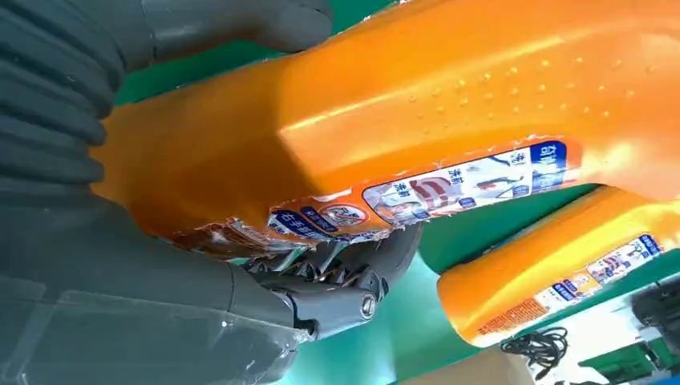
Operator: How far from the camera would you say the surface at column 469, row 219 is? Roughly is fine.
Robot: Approx. 8 in.
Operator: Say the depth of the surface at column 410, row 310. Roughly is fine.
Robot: Approx. 11 in.
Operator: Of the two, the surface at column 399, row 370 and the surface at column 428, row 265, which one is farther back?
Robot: The surface at column 399, row 370.
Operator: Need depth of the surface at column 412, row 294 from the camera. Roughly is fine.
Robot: Approx. 10 in.
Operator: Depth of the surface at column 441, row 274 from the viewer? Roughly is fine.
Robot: Approx. 10 in.
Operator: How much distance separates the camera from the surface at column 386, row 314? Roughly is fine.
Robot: Approx. 11 in.
